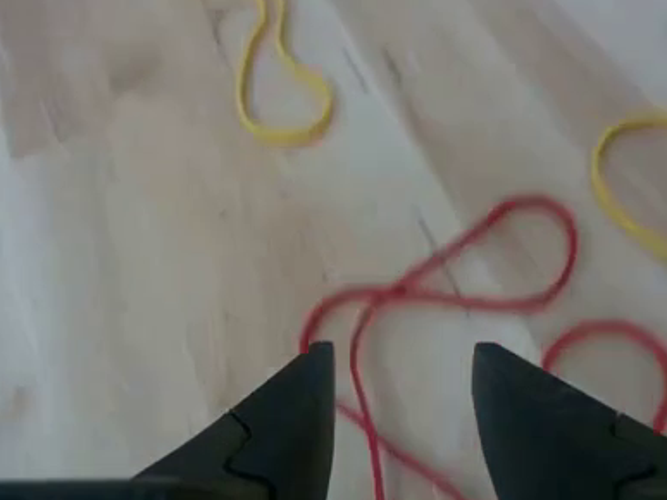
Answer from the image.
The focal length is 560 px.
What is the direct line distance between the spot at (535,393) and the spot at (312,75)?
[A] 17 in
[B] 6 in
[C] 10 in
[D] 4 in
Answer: [B]
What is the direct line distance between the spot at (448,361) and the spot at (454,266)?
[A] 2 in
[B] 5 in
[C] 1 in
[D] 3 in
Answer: [C]
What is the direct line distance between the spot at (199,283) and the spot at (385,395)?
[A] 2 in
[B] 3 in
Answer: [B]
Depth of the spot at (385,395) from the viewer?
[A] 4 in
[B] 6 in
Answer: [B]
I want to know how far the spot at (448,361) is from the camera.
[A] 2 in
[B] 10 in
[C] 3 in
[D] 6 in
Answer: [D]
